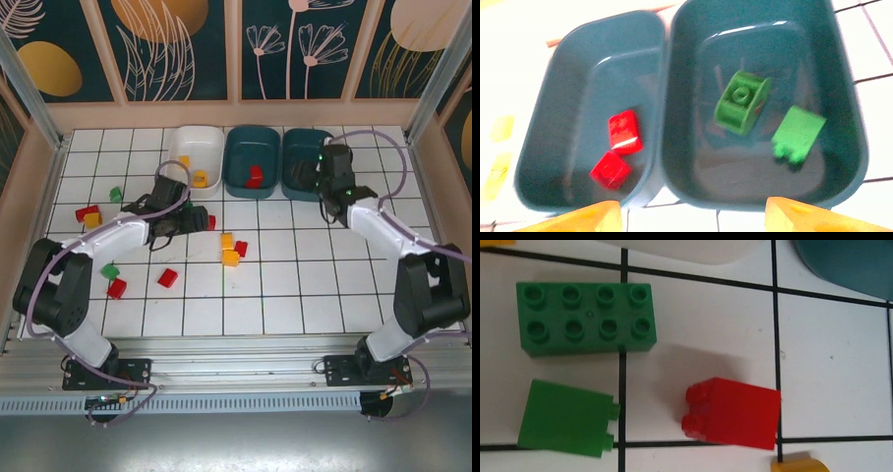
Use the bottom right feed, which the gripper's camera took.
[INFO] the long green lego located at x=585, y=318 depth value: 13.8 centimeters
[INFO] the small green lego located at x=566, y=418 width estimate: 3.8 centimeters
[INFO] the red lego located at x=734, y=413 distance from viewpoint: 14.3 centimeters
